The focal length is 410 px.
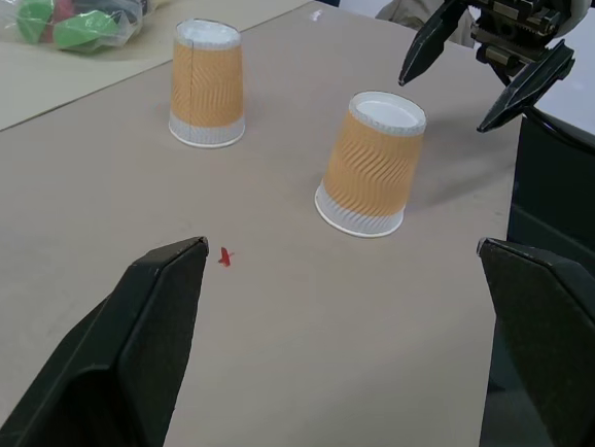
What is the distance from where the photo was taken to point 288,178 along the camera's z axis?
345mm

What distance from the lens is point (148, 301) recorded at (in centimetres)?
6.9

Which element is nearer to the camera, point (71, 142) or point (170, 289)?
point (170, 289)

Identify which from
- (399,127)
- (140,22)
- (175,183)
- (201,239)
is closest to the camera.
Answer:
(201,239)

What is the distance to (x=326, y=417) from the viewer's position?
20.2cm

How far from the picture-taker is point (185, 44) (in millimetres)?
315

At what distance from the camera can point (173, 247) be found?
0.298 ft

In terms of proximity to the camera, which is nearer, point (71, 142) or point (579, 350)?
point (579, 350)

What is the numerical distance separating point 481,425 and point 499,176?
0.26m

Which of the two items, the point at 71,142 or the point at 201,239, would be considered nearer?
the point at 201,239

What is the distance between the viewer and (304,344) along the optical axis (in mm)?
232

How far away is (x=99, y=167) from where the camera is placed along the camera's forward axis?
1.055 feet

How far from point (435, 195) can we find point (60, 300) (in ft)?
0.96

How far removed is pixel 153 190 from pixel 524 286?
279mm

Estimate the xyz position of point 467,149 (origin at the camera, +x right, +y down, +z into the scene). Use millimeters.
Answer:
(178, -77, 418)

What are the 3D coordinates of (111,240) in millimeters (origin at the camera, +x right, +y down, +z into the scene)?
(-121, 11, 268)

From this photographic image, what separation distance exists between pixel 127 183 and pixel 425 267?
0.758 feet

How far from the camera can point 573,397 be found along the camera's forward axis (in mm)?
66

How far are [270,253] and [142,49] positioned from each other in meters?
0.35

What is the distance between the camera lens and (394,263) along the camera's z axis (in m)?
0.29

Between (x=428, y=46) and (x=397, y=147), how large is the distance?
0.350ft

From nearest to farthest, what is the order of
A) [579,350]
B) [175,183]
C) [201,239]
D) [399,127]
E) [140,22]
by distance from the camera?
[579,350] → [201,239] → [399,127] → [175,183] → [140,22]

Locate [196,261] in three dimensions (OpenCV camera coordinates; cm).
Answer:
(-2.4, 0.9, 9.6)
